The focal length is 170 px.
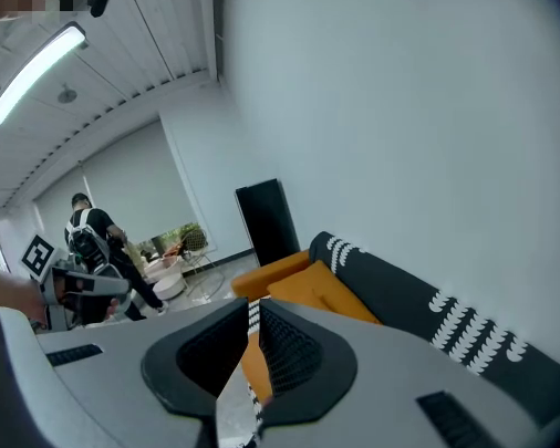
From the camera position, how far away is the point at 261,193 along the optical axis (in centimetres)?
139.4

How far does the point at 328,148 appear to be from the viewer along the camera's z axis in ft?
2.29

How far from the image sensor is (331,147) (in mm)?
675

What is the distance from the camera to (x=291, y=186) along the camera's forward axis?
1228 mm

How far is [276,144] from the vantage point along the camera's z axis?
1181 millimetres

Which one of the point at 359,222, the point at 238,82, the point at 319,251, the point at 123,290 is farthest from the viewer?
the point at 238,82

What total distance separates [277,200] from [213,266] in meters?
1.44

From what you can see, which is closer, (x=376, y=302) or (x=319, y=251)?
(x=376, y=302)

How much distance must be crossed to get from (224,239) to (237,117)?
162.8 centimetres

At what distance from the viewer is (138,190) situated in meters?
1.84

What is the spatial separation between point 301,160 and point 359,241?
54.6 centimetres

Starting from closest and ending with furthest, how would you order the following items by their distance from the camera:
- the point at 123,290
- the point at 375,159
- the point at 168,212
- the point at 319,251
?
the point at 123,290 < the point at 375,159 < the point at 319,251 < the point at 168,212

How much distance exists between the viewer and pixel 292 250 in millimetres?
1606

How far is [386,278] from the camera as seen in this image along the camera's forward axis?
0.53 m

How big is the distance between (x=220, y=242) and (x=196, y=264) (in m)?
0.49

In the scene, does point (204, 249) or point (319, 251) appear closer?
point (319, 251)

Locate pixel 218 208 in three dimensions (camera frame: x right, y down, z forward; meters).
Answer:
(-0.807, -0.207, 2.096)

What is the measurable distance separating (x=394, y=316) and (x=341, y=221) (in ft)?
1.54

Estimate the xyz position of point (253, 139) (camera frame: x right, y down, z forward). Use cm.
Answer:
(-25.0, -87.5, 160.9)

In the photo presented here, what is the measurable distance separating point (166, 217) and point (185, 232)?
35.4 cm

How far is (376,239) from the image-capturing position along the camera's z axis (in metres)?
0.61

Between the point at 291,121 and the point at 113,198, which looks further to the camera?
the point at 113,198

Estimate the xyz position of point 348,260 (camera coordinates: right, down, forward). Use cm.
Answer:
(30.8, 16.2, 73.4)
